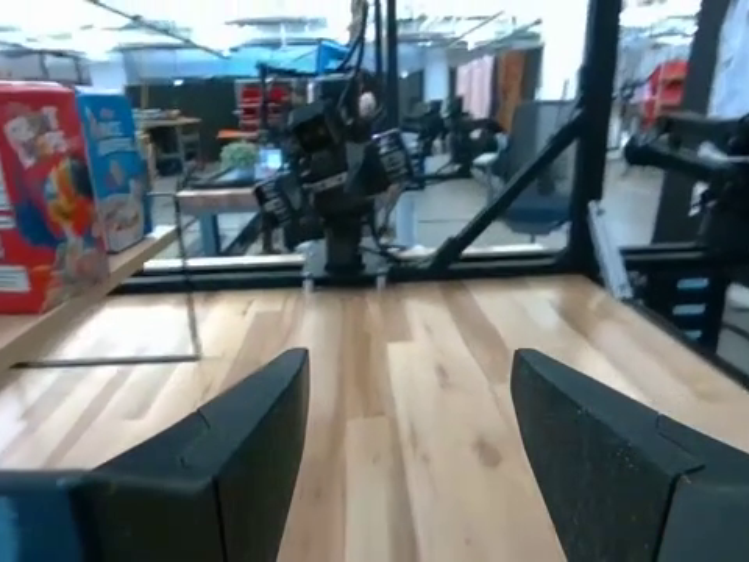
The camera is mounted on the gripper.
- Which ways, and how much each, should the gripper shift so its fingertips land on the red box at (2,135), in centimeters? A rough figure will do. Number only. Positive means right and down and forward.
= -20, -4, 17
